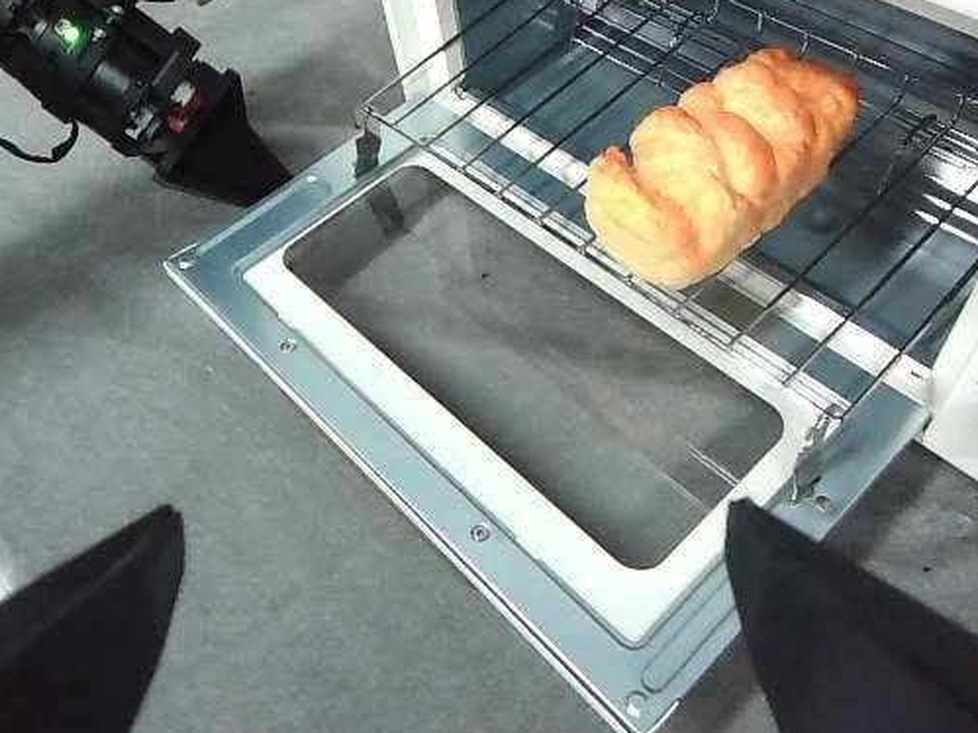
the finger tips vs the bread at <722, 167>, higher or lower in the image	lower
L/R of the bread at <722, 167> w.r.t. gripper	right
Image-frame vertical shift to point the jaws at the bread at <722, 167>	up
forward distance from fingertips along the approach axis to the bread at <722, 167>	0.198 meters
